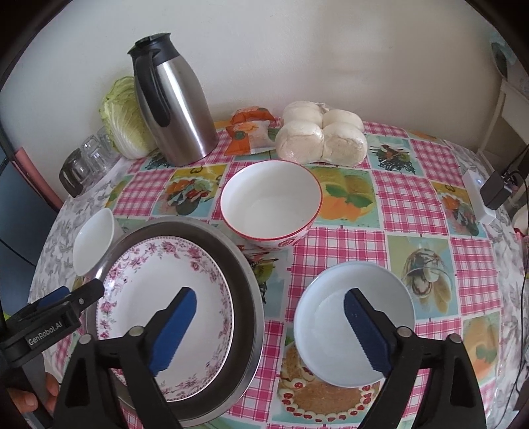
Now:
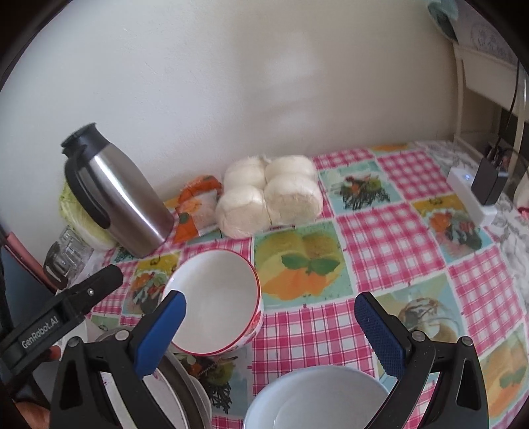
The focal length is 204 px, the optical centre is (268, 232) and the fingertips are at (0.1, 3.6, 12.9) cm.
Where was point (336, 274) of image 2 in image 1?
[369, 209]
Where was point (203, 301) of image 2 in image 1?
[255, 202]
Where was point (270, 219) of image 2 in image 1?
[322, 154]
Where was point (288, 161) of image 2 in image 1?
[345, 114]
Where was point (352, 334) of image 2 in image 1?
[376, 258]
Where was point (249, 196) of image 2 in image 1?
[312, 129]
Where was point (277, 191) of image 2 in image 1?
[337, 132]
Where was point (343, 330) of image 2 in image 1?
[369, 252]
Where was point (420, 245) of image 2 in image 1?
[433, 212]
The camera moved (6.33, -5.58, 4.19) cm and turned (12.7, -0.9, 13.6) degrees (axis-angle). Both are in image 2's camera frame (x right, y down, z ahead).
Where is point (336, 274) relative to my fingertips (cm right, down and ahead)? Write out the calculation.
Match in image 1: (369, 209)
Lens distortion: too large to triangulate
Estimated depth ≈ 22.4 cm
Right of the camera ≈ 8.0 cm
Down from the camera ≈ 4.9 cm
From the fingertips = (right, down, depth) - fingertips = (8.0, 4.9, 22.4) - (0.1, 3.6, 12.9) = (7.9, 1.3, 9.5) cm
Between the fingers? no
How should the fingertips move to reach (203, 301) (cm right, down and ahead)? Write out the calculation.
Match in image 1: (255, 202)
Lens distortion: too large to triangulate
Estimated depth ≈ 23.6 cm
Right of the camera ≈ -8.2 cm
Down from the camera ≈ 8.7 cm
From the fingertips = (right, down, depth) - fingertips = (-8.2, 8.7, 23.6) - (0.1, 3.6, 12.9) = (-8.3, 5.1, 10.7) cm
Between the fingers? no
